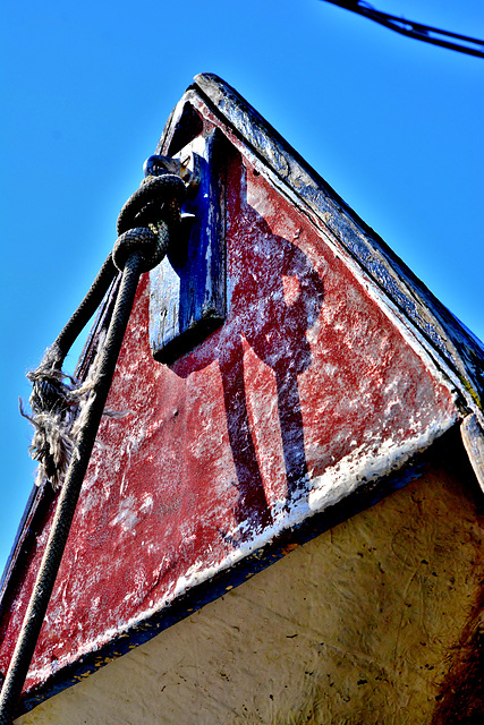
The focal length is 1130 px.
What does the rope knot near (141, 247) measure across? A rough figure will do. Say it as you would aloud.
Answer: six centimetres
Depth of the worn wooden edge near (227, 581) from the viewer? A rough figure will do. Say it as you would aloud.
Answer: one hundred eight centimetres
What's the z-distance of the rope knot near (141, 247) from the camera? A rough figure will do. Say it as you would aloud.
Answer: one hundred twenty-four centimetres
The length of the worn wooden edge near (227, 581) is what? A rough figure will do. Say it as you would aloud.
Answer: forty-nine centimetres
